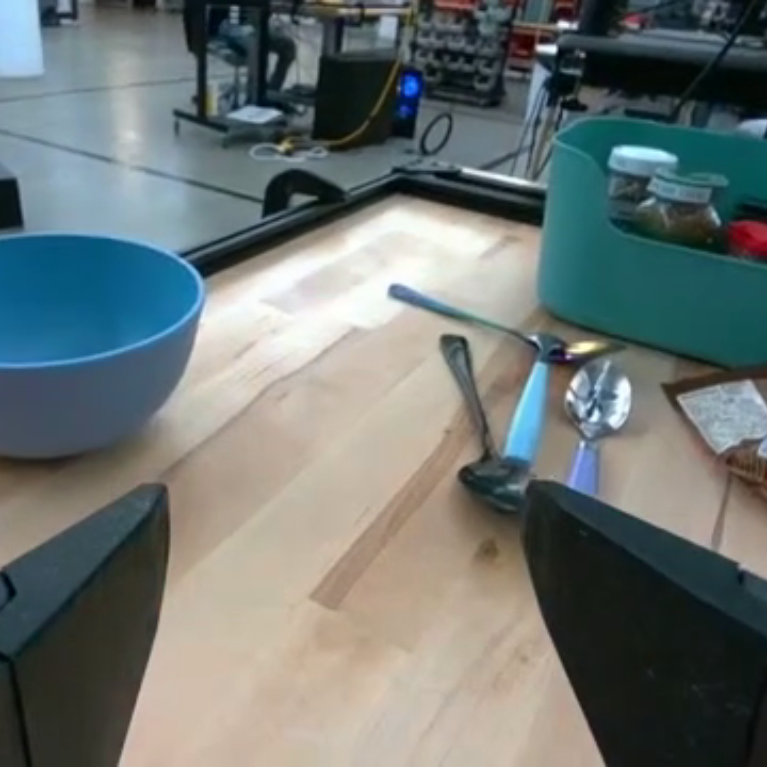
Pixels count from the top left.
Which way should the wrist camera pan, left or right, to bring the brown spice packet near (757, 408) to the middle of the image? Right
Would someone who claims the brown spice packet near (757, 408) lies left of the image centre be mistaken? Yes
